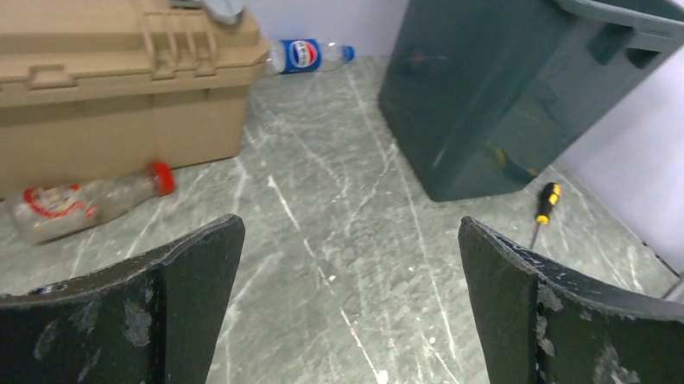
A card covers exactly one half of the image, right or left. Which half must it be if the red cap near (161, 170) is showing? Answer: right
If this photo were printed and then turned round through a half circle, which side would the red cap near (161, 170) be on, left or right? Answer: right
